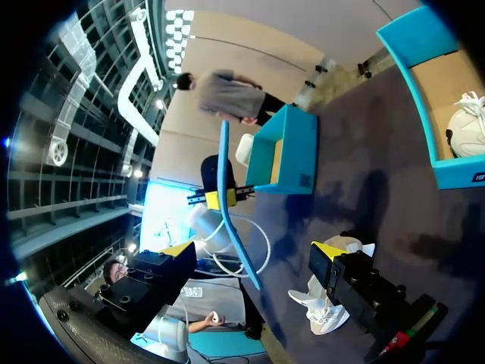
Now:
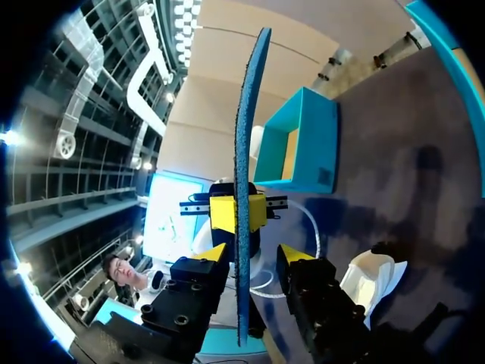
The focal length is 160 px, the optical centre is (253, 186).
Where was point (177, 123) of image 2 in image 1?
[171, 132]
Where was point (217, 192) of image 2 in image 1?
moved
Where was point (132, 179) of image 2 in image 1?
[123, 187]
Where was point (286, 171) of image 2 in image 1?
[273, 176]
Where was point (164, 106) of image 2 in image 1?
[153, 113]
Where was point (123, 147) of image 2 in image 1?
[114, 154]
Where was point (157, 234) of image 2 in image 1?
[153, 240]
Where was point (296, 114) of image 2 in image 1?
[281, 127]
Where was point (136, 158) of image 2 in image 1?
[126, 166]
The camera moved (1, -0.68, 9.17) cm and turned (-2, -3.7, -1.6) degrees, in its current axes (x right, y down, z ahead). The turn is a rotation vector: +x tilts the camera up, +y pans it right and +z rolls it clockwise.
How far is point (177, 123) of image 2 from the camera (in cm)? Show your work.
In image 1: (171, 132)
Lens distortion: too large to triangulate
Depth ≈ 181.5 cm
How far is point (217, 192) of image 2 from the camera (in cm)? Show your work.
In image 1: it moved, so can't triangulate
Depth ≈ 20.3 cm
